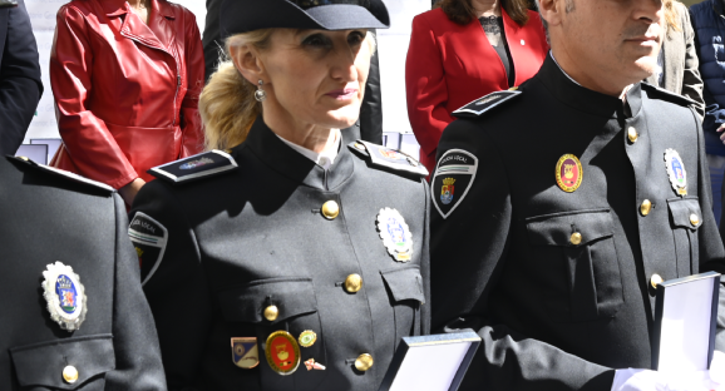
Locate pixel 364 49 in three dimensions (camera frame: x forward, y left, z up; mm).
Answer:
(2190, -4, 277)

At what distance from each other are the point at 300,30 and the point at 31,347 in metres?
0.74

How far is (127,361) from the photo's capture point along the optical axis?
6.05 ft

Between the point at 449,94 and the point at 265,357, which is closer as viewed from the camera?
the point at 265,357

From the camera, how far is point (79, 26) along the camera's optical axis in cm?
399

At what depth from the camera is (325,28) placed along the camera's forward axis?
6.78 ft

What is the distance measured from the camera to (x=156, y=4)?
13.8 feet

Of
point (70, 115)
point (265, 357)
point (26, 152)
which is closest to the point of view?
point (265, 357)

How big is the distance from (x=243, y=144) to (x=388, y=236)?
1.05 feet

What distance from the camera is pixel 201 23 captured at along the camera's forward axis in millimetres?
5392

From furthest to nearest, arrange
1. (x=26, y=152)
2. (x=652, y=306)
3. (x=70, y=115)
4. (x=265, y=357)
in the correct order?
1. (x=26, y=152)
2. (x=70, y=115)
3. (x=652, y=306)
4. (x=265, y=357)

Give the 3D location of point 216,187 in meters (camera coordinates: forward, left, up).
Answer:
(2.09, 0.26, 0.01)

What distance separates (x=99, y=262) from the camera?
183cm

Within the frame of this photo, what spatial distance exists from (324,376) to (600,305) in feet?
2.11

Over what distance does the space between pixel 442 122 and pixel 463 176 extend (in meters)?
2.28

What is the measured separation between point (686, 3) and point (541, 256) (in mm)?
11386

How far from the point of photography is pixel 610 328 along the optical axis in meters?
2.36

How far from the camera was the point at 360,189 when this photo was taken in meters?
2.19

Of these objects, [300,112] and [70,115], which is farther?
[70,115]

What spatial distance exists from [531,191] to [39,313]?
3.38 feet

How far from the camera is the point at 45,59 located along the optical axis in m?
5.14

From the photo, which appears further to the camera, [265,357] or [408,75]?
[408,75]

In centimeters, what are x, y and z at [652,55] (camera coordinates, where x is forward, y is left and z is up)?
(237, -61, 29)
